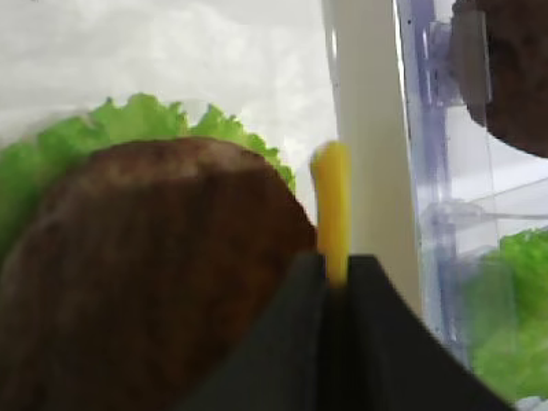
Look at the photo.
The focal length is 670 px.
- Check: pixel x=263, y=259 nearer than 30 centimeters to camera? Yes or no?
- Yes.
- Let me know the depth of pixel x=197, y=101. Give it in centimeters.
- 20.6 centimeters.
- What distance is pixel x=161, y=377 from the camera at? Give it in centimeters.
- 15.1 centimeters.
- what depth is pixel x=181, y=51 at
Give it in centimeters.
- 20.3 centimeters.
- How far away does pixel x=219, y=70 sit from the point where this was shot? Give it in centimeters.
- 21.2 centimeters.
